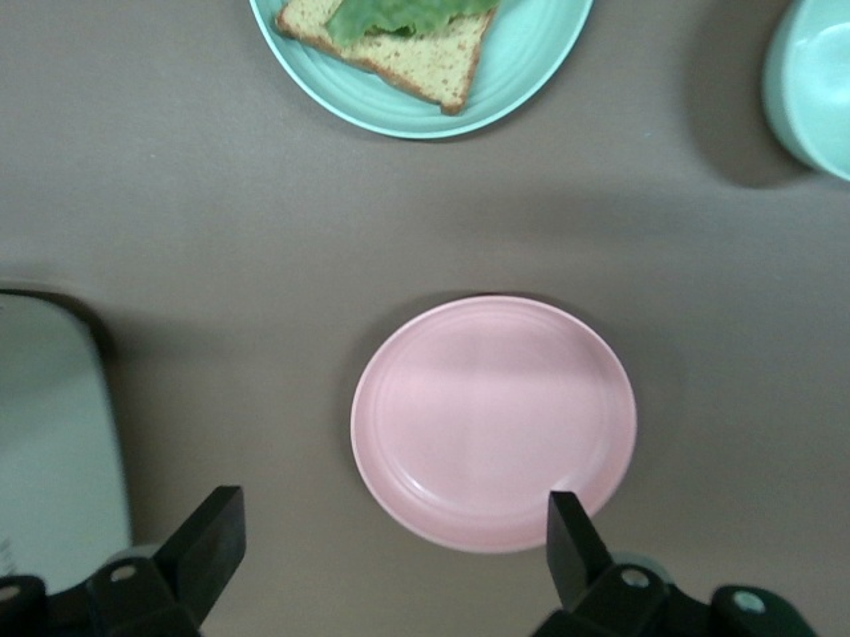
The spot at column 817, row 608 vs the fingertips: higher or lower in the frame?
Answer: lower
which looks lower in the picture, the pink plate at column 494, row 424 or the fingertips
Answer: the fingertips
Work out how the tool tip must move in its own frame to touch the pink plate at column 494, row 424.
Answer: right by 2.3 in, down by 1.2 in and forward by 8.5 in
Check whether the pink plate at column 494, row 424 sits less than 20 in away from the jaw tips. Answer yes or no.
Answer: yes
